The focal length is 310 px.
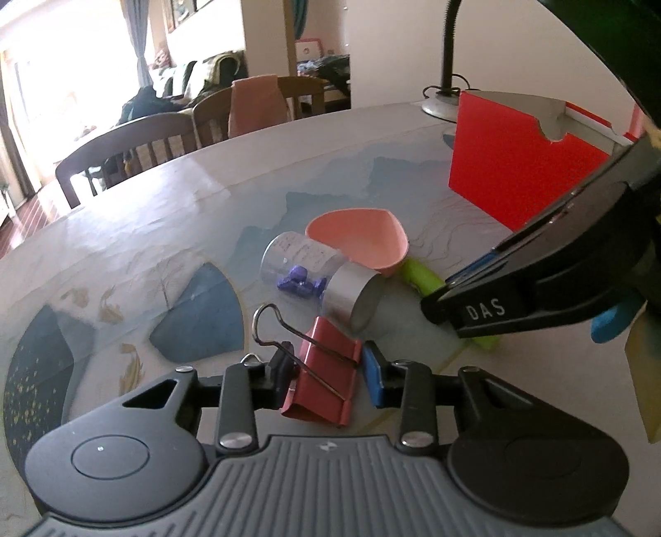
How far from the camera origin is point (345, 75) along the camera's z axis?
8.804 feet

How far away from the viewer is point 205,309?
196mm

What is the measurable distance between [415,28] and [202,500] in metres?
1.01

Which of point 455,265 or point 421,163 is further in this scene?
point 421,163

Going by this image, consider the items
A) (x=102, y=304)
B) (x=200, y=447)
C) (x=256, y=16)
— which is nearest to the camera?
(x=200, y=447)

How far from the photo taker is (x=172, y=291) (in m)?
0.21

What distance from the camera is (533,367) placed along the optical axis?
0.480 ft

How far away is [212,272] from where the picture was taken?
22.3 cm

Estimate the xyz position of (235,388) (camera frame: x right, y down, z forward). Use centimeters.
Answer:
(-2.7, 3.3, 8.5)

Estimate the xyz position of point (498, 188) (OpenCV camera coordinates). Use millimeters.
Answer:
(151, -79, 237)

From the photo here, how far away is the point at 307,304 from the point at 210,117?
0.79m

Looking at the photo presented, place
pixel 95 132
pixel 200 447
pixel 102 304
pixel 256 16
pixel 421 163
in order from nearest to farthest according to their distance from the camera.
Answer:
pixel 200 447
pixel 102 304
pixel 421 163
pixel 256 16
pixel 95 132

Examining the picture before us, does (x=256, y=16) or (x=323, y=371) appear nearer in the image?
(x=323, y=371)

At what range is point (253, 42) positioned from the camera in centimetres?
141.0

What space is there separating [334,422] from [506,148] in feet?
0.78

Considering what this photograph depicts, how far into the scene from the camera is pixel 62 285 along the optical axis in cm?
22.3

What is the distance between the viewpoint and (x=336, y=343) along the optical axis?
0.15m

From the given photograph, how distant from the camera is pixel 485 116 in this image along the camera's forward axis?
0.21m

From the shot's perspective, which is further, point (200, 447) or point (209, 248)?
point (209, 248)

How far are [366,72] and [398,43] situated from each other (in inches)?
7.24

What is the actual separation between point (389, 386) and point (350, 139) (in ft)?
1.27

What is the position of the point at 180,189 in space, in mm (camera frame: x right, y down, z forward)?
(-176, -105, 332)

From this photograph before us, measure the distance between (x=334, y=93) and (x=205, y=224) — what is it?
10.358 feet
